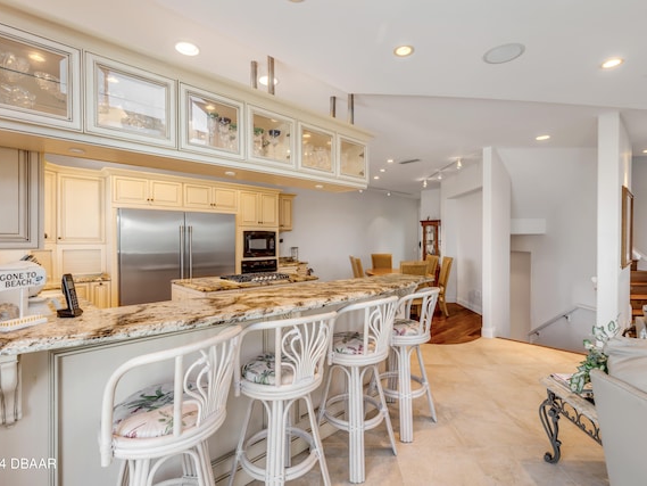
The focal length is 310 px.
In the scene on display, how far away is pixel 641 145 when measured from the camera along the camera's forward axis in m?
4.11

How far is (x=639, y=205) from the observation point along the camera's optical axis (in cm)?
496

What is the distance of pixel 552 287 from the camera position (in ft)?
16.9

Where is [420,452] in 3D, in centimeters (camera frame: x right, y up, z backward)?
(62, -133, -194)

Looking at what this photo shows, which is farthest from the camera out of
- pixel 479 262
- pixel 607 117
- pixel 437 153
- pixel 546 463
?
pixel 479 262

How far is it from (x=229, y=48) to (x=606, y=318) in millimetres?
4241

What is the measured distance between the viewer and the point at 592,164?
4372 millimetres

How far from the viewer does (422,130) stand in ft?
12.0

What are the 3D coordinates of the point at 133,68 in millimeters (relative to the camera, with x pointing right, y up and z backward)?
(-969, 890, -1595)

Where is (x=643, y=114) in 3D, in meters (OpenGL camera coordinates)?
(3.30, 1.32, -3.12)

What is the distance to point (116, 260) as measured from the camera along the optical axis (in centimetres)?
361

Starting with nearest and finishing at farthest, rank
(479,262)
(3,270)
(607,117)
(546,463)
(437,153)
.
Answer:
(3,270) < (546,463) < (607,117) < (437,153) < (479,262)

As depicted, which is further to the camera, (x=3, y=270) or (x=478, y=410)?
(x=478, y=410)

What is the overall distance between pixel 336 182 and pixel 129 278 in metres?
2.76

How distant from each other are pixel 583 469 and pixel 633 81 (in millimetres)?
2756

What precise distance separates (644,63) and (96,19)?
11.4 ft

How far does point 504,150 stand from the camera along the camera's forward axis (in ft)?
14.8

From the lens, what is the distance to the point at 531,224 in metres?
5.22

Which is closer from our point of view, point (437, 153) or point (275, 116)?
point (275, 116)

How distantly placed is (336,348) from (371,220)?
6.35 meters

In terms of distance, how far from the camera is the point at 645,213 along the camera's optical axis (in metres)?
4.86

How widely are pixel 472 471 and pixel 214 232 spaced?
3.84 m

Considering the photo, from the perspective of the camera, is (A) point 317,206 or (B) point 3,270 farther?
(A) point 317,206
